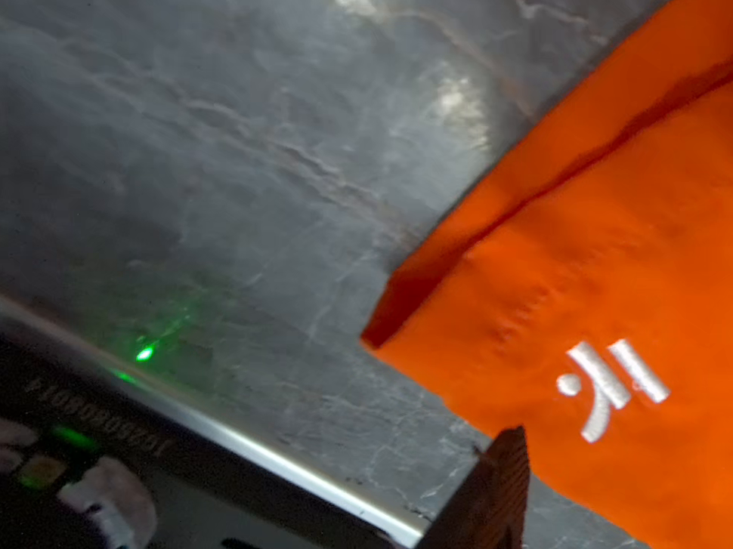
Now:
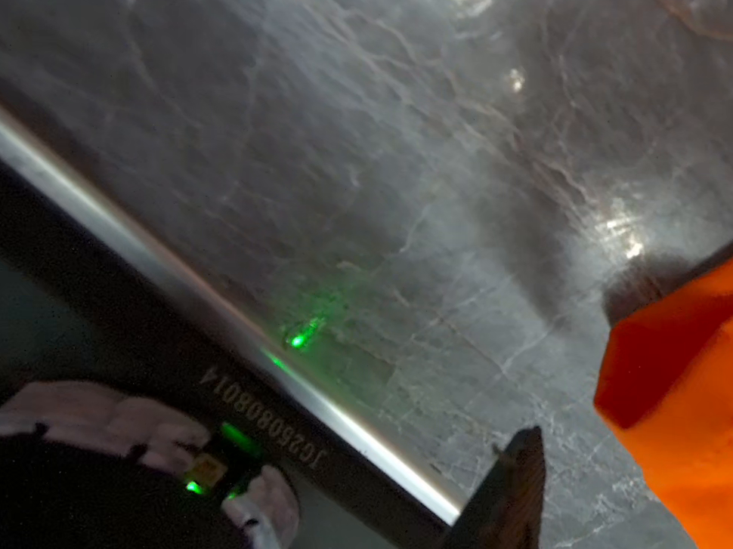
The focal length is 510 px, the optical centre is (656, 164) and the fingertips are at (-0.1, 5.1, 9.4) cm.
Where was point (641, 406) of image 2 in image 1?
[393, 331]
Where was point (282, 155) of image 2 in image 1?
[45, 174]
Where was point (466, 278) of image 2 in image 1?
[247, 257]
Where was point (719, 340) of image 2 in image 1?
[463, 267]
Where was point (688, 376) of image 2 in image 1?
[436, 300]
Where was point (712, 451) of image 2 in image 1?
[478, 362]
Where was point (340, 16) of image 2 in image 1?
[57, 46]
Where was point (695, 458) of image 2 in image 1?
[465, 370]
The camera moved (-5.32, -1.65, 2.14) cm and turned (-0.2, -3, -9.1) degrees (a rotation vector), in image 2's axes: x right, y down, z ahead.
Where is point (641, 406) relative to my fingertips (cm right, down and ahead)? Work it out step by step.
Same point in image 1: (393, 331)
Lens distortion: small
With the camera's turn undone = (393, 331) rotated by (0.2, 3, 9.1) degrees = (404, 284)
Shift in x = 404 - 641 = -237 px
Pixels from centre = 404 - 656 = -252 px
Depth = (focal length * move right - pixels from centre * move ahead) / shift = (510 * (-5.32) - (-252) * 2.14) / (-237) = (-2713.2 - (-539.28)) / (-237) = -2173.92 / (-237) = 9.2 cm
Right of the camera ≈ -0.3 cm
Down from the camera ≈ 4.1 cm
Offset = (right, down, depth) - fingertips = (-0.3, 4.1, 9.2) - (-0.1, 5.1, 9.4) = (-0.2, -1.0, -0.2) cm
Between the fingers? maybe
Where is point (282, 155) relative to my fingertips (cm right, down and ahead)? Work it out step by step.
Same point in image 1: (45, 174)
Lens distortion: small
With the camera's turn undone = (45, 174) rotated by (0.2, 3, 9.1) degrees = (112, 83)
Shift in x = 112 - 282 = -170 px
Pixels from centre = 112 - 656 = -544 px
Depth = (focal length * move right - pixels from centre * move ahead) / shift = (510 * (-5.32) - (-544) * 2.14) / (-170) = (-2713.2 - (-1164.16)) / (-170) = -1549.04 / (-170) = 9.1 cm
Right of the camera = (x - centre x) * depth / focal length = (282 - 656) * 9.1 / 510 = -6.7 cm
Down from the camera = (y - centre y) * depth / focal length = (155 - 164) * 9.1 / 510 = -0.2 cm
Offset = (right, down, depth) - fingertips = (-6.7, -0.2, 9.1) - (-0.1, 5.1, 9.4) = (-6.6, -5.3, -0.3) cm
Between the fingers? no
